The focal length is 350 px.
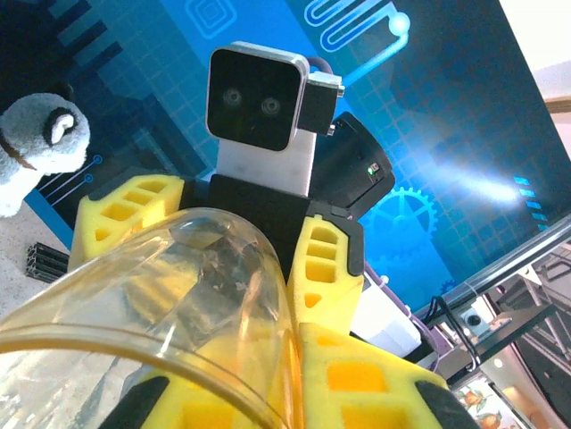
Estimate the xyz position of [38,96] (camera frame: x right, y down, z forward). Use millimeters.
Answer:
(-344, -164, 479)

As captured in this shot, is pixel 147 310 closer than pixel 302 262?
Yes

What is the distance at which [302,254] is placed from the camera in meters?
0.127

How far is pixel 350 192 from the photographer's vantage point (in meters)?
0.242

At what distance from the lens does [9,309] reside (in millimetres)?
473

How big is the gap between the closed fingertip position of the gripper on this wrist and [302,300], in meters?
0.016

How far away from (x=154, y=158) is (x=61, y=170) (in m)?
0.187

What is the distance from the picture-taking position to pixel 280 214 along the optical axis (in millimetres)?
169

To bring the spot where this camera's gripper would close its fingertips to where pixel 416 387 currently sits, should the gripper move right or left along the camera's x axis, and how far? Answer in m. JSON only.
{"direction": "right", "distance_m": 0.021}

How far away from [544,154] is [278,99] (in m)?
0.786

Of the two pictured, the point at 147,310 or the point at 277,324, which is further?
the point at 277,324

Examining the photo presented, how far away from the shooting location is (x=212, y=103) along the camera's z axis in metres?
0.160

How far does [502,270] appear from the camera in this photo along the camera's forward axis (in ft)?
2.458

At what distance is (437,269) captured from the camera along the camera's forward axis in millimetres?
767

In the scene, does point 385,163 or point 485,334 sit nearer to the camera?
point 385,163

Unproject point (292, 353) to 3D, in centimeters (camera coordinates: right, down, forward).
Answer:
(0.2, 3.2, 8.0)

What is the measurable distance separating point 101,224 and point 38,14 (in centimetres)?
72.4

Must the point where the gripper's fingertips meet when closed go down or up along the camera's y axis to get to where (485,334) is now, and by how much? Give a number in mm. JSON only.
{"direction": "down", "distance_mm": 210}

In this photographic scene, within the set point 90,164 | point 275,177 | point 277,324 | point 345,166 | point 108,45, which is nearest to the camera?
point 277,324

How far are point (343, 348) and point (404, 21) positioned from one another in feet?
2.380

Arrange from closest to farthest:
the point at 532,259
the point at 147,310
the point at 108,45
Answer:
the point at 147,310, the point at 108,45, the point at 532,259

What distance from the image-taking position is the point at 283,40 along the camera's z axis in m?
0.647

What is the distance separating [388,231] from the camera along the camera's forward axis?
0.742 m

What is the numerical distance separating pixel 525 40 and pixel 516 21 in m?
0.042

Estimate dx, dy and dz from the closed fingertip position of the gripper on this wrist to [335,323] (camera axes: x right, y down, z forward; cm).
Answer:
(1.4, 0.0, 1.5)

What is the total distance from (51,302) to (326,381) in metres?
0.049

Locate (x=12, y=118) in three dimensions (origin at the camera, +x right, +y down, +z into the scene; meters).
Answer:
(-0.370, -0.129, 0.464)
